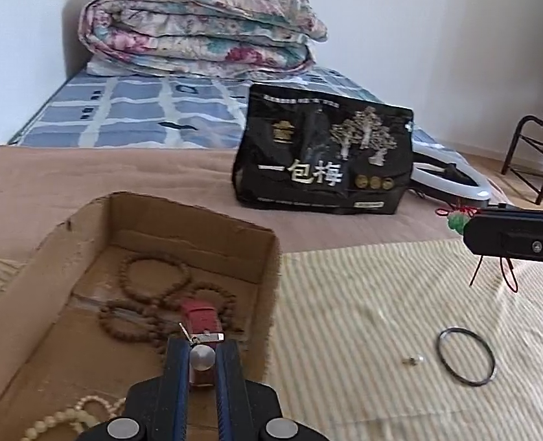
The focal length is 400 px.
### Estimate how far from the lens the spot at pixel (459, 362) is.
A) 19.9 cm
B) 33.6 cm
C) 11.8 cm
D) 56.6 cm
B) 33.6 cm

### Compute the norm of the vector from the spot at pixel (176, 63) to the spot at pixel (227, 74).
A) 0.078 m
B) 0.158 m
B) 0.158 m

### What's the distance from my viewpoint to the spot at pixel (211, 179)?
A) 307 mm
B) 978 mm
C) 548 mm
C) 548 mm

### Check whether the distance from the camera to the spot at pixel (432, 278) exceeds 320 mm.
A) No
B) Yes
B) Yes

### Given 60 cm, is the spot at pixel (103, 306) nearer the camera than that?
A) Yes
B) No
A) Yes

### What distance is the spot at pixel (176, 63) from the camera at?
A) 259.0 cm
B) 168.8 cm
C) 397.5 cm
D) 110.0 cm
D) 110.0 cm

